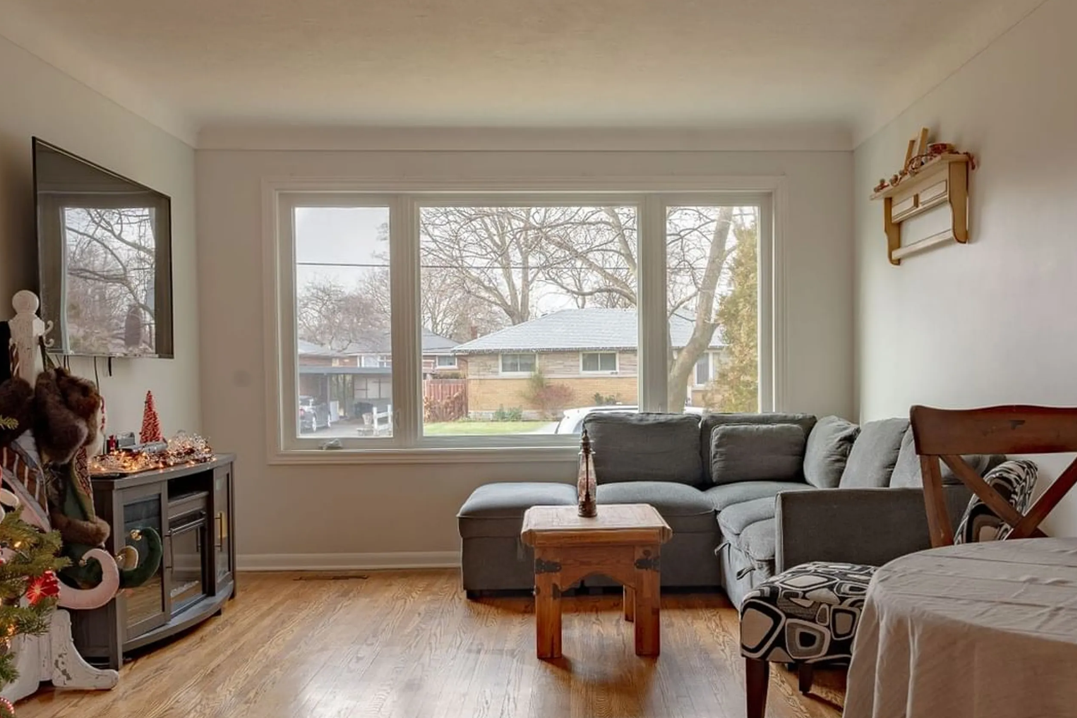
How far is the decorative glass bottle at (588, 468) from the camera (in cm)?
409.8
